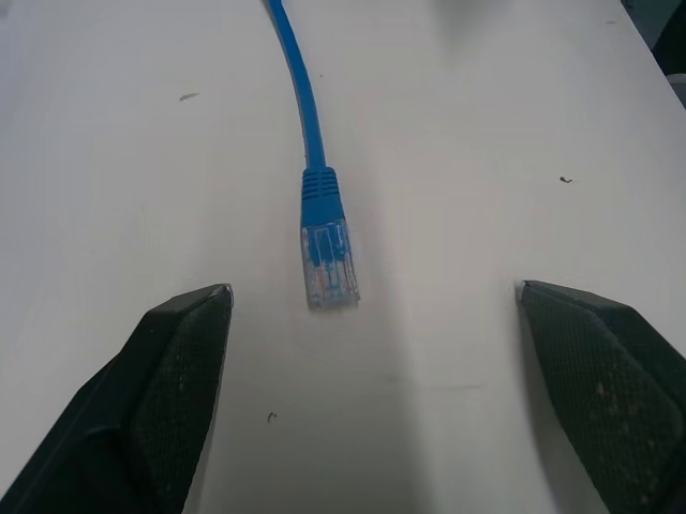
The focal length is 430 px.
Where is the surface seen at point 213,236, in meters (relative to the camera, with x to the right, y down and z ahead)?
(-0.034, -0.006, 0.112)

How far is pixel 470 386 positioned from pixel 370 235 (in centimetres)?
4.4

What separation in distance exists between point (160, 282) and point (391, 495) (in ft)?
0.24

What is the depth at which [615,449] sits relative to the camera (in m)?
0.07

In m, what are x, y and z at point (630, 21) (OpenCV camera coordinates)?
(0.106, -0.087, 0.153)

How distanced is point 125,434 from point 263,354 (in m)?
0.04

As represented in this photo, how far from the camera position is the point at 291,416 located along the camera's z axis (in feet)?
0.30

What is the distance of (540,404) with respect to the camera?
9.0 centimetres

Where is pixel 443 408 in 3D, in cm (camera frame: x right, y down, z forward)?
(2.1, 3.2, 9.0)

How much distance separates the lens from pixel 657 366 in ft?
0.20

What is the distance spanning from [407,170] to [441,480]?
0.08 meters

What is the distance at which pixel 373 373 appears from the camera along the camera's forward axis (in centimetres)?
9.4

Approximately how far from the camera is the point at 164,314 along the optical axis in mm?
75

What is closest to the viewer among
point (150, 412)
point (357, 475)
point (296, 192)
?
point (150, 412)

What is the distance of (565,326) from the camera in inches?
3.13

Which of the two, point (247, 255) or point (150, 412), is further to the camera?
point (247, 255)

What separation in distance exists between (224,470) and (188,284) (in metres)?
0.04

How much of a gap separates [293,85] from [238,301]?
0.249 feet

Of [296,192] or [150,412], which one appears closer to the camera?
[150,412]

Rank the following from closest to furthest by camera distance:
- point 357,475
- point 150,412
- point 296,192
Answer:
point 150,412, point 357,475, point 296,192

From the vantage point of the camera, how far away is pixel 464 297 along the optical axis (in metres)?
0.10

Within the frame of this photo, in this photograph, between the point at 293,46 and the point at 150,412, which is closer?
the point at 150,412

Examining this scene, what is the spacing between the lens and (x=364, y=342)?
97mm
